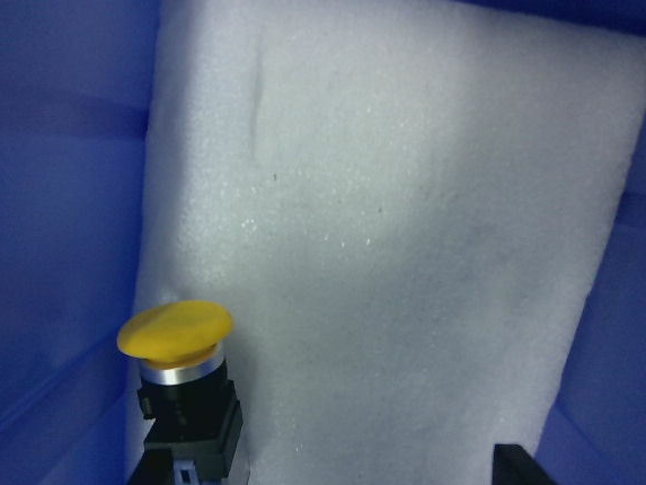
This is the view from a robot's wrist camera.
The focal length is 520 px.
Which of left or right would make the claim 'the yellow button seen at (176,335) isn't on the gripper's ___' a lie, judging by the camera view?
left
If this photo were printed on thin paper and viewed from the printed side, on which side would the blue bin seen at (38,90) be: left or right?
left
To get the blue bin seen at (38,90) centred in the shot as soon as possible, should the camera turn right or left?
left
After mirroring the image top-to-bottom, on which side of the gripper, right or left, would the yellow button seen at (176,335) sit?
left
